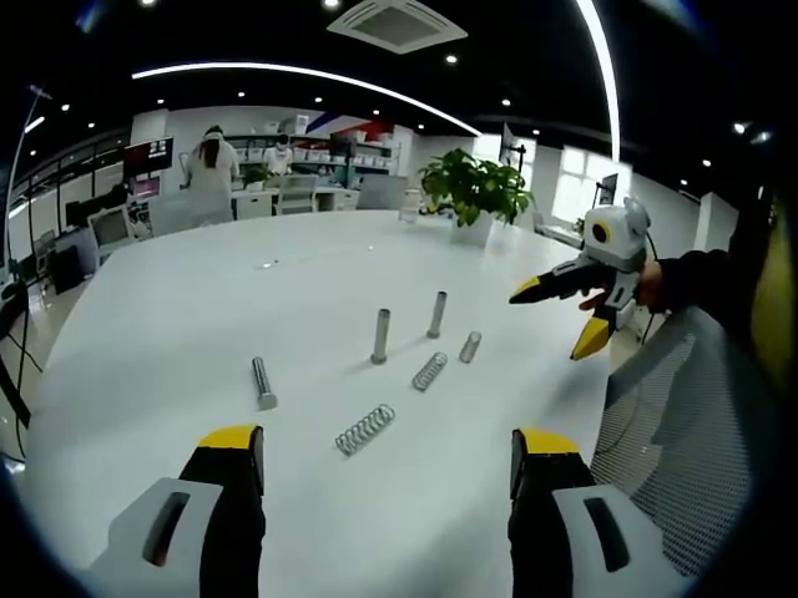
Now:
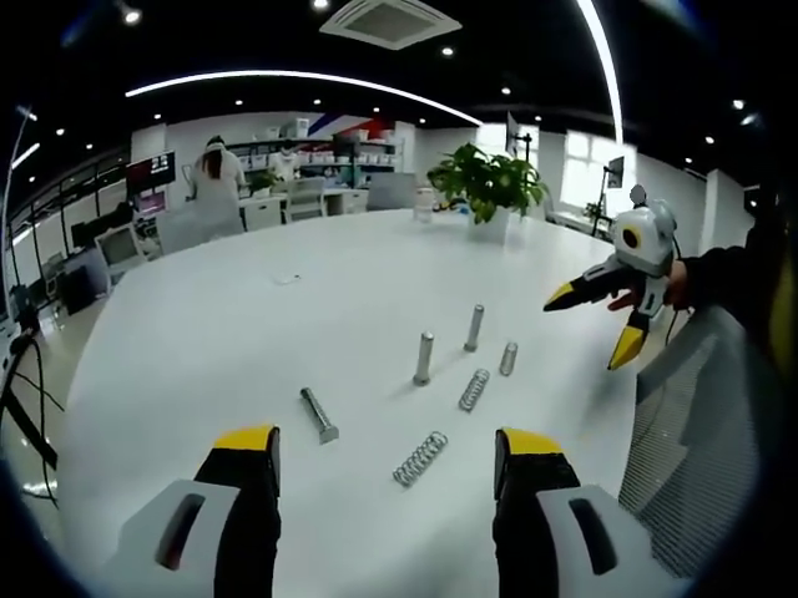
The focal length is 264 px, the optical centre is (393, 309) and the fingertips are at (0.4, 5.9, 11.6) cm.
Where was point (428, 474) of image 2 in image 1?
[372, 445]
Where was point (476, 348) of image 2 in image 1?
[439, 335]
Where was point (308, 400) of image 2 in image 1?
[255, 369]
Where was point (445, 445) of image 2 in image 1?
[392, 419]
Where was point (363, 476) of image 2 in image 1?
[303, 443]
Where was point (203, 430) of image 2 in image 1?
[166, 395]
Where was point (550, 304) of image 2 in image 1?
[516, 297]
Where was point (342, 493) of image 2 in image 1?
[282, 456]
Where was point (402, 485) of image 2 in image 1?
[344, 453]
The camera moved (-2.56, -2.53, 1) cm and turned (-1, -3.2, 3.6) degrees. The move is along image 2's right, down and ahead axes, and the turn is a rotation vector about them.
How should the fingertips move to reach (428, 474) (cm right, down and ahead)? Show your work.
Same point in image 1: (372, 445)
Lens distortion: too large to triangulate
Depth ≈ 17.1 cm
Right of the camera ≈ 2.6 cm
Down from the camera ≈ 12.5 cm
Offset = (right, down, depth) - fingertips = (2.6, 12.5, 17.1) - (0.4, 5.9, 11.6) = (2.2, 6.6, 5.5) cm
Would closing now pinch that exact spot? no
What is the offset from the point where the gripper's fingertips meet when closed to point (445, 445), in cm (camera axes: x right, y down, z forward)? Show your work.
Same point in image 1: (392, 419)
Lens distortion: too large to triangulate
Depth ≈ 19.5 cm
Right of the camera ≈ 4.3 cm
Down from the camera ≈ 11.3 cm
Offset = (right, down, depth) - fingertips = (4.3, 11.3, 19.5) - (0.4, 5.9, 11.6) = (3.9, 5.4, 7.9) cm
Would closing now pinch that exact spot? no
